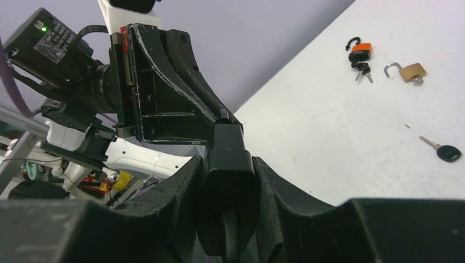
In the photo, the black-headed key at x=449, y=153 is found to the right of the gripper.
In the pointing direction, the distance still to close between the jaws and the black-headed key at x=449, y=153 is 5.4 in.
